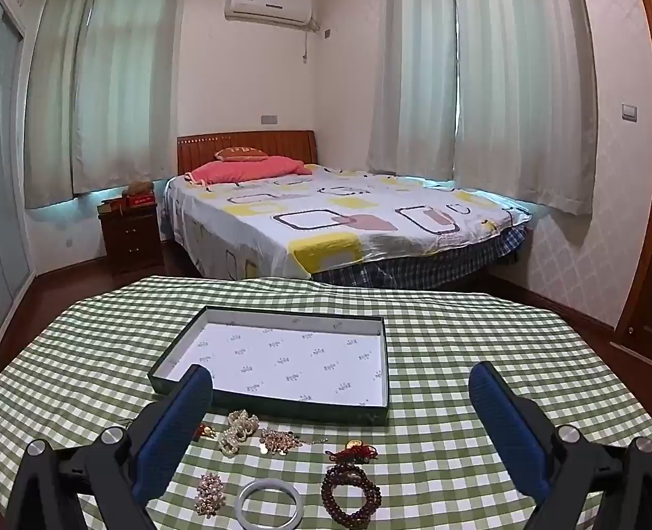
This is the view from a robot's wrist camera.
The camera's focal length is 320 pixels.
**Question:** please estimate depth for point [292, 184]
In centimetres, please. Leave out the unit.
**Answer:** 193.0

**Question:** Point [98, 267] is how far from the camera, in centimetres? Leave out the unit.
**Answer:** 214.8

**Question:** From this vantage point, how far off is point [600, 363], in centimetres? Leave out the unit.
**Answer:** 40.8

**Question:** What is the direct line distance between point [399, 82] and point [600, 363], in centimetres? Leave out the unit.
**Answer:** 216.8

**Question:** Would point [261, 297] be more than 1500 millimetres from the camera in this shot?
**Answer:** No

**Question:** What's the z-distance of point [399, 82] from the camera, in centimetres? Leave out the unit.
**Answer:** 197.5

